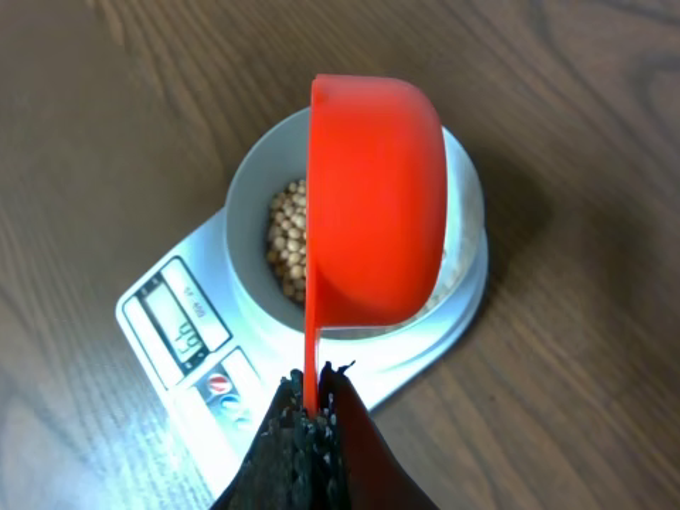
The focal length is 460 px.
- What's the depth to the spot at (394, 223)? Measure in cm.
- Somewhere near 9.0 centimeters.
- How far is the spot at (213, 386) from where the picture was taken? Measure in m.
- The spot at (213, 386) sits about 0.268 meters away.
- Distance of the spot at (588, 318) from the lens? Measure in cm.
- The depth is 26.5 centimeters.
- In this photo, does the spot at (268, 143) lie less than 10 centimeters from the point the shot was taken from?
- no
